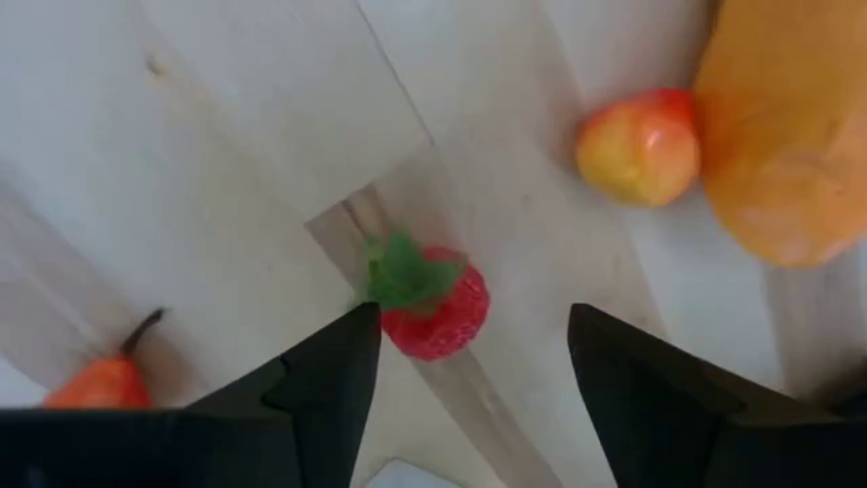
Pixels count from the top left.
### Which direction, left or right, must x grow across the image so that the red strawberry at pixel x=428, y=290 gets a larger x than the pale orange-red fruit at pixel x=637, y=151?
1) right 2) left
2) left

### Someone who gets it wrong says the pale orange-red fruit at pixel x=637, y=151 is on which side of the gripper in the camera view, left or right?
1) left 2) right
1) left

### When handing tools across in bottom-to-top image order, which of the red strawberry at pixel x=428, y=290 or the pale orange-red fruit at pixel x=637, y=151 passes over first?
1) the pale orange-red fruit 2) the red strawberry
2) the red strawberry

### Which is nearer to bumping into the top border of the picture: the pale orange-red fruit at pixel x=637, y=151 or the red strawberry at pixel x=428, y=290?
1) the pale orange-red fruit 2) the red strawberry
1) the pale orange-red fruit

